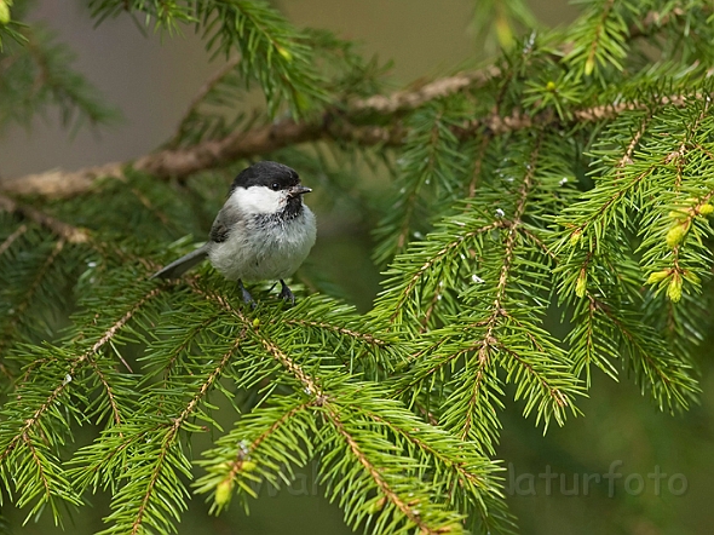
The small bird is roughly 4 centimeters across.
